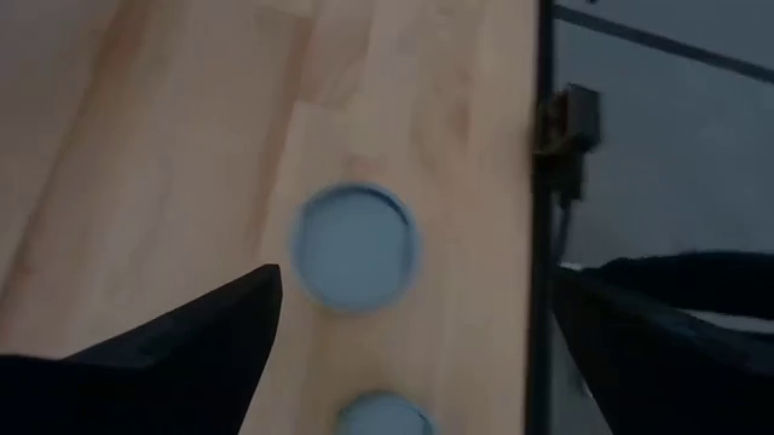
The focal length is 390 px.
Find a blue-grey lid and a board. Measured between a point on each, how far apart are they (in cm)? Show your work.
Blue-grey lid: at (356, 236), depth ~ 20.1 cm
Board: at (259, 100), depth ~ 29.1 cm
Offset across the image ~ 12.6 cm
Depth offset = 29.1 - 20.1 = 9.0 cm
Distance = sqrt(offset across the image**2 + depth offset**2) = sqrt(12.6**2 + 9.0**2) = 15.5 cm
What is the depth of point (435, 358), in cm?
26.7
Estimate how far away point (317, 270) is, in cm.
19.1
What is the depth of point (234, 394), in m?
0.08
